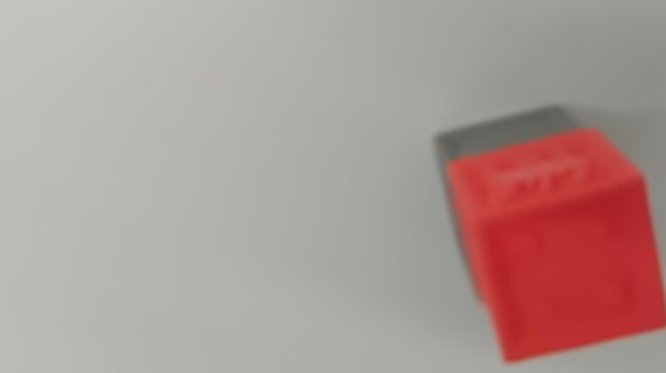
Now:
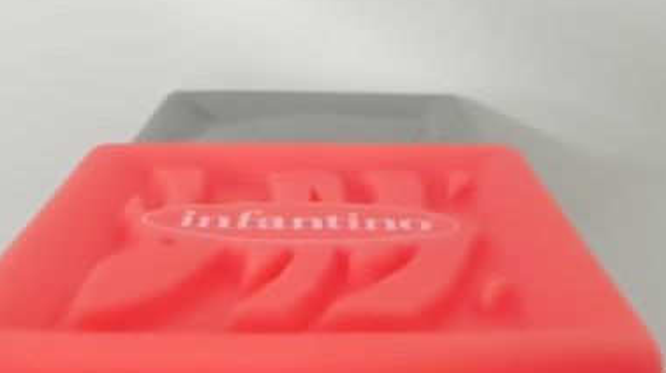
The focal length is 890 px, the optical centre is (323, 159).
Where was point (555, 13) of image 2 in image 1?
[591, 59]
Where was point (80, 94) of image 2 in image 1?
[398, 145]
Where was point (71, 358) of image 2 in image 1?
[504, 209]
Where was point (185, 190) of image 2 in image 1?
[497, 168]
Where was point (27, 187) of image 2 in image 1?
[382, 190]
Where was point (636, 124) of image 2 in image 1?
[639, 95]
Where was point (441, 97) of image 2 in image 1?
[552, 106]
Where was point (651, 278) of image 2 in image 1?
[665, 159]
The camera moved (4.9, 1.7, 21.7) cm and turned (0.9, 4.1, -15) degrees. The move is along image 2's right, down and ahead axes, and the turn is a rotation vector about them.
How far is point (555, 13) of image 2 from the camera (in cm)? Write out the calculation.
Same point in image 1: (591, 59)
Lens distortion: small
With the camera's turn undone = (591, 59) rotated by (-0.9, -4.1, 15) degrees = (538, 138)
Shift in y = 138 - 13 = 125 px
Pixels from centre = 138 - 159 = -21 px
Depth = (focal length × move down - pixels from centre × move ahead) / shift = (890 × 1.7 - (-21) × 21.7) / 125 = (1513 - (-455.7)) / 125 = 1968.7 / 125 = 15.7 cm
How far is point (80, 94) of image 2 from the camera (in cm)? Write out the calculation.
Same point in image 1: (398, 145)
Lens distortion: small
With the camera's turn undone = (398, 145) rotated by (-0.9, -4.1, 15) degrees = (334, 170)
Shift in x = 334 - 80 = 254 px
Pixels from centre = 334 - 323 = 11 px
Depth = (focal length × move right - pixels from centre × move ahead) / shift = (890 × 4.9 - 11 × 21.7) / 254 = (4361 - 238.7) / 254 = 4122.3 / 254 = 16.2 cm
